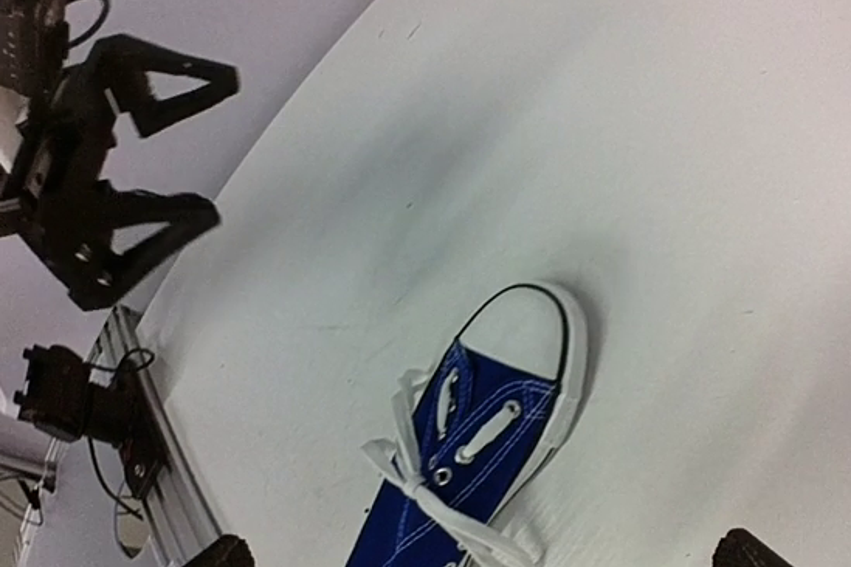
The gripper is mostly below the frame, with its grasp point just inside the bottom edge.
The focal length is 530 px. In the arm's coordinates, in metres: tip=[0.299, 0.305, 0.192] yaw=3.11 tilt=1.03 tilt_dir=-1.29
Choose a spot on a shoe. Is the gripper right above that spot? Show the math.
Shoe: pixel (498, 405)
Going straight down, the gripper lands at: (660, 552)
Error right in the image: about -0.071 m
Error up in the image: about 0.082 m
Image right, in the arm's axes = (cos(yaw), sin(yaw)) = (cos(3.11), sin(3.11)) = (-1.000, 0.032)
Image up, in the arm's axes = (-sin(yaw), cos(yaw)) = (-0.032, -1.000)
Move = error right * image right + error up * image up = -0.071 * (-1.000, 0.032) + 0.082 * (-0.032, -1.000) = (0.068, -0.084) m
Target = tip + move = (0.299, 0.305) + (0.068, -0.084) = (0.367, 0.221) m
Length of the move = sqrt(0.068^2 + (-0.084)^2) = 0.108 m
Lined up (within 0.02 m)? 0.108 >= 0.02, so no
